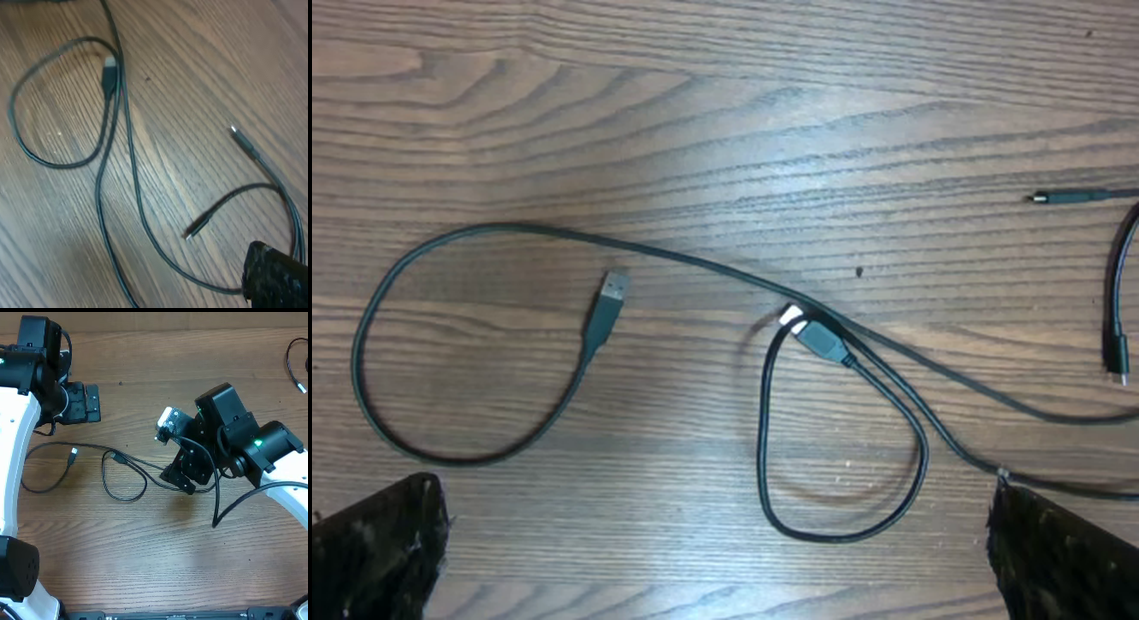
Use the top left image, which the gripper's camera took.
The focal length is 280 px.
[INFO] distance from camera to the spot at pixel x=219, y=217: 28.9 cm
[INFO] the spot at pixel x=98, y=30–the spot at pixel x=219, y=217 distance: 23.9 cm
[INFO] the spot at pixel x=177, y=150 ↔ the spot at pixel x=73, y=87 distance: 13.0 cm
